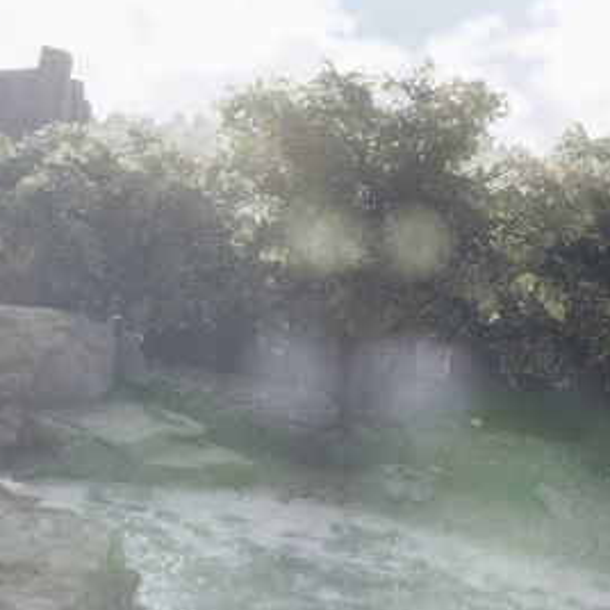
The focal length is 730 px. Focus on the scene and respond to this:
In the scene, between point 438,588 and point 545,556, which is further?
point 545,556

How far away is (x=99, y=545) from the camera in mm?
9558

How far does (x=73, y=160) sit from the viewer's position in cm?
2399

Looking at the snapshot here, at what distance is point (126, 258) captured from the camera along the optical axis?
948 inches

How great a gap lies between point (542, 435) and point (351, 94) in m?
19.3

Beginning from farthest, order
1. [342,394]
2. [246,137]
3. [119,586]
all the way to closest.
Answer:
[342,394] → [246,137] → [119,586]

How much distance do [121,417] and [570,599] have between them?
12.0 m

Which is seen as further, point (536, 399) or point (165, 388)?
point (536, 399)

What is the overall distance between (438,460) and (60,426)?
38.9ft

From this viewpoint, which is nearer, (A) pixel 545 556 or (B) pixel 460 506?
(A) pixel 545 556

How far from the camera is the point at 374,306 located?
20.9 meters

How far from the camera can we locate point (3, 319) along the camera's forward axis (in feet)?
62.5

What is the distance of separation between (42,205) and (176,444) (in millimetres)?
8470

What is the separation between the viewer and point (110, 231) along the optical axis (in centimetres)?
2325

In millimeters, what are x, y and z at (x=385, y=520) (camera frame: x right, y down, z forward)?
(2182, 5649, 19029)

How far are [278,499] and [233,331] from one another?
19002 millimetres

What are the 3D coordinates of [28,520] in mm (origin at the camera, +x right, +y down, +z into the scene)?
(-3444, 2715, 9516)

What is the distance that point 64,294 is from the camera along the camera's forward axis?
51.0 m

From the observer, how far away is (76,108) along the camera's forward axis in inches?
1651

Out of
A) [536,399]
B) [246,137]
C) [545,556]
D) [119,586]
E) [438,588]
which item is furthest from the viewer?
[536,399]

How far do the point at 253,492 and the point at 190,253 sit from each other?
9.79 m

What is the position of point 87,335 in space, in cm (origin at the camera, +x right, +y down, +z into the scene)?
(-604, 87, 2111)

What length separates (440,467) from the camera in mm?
22753
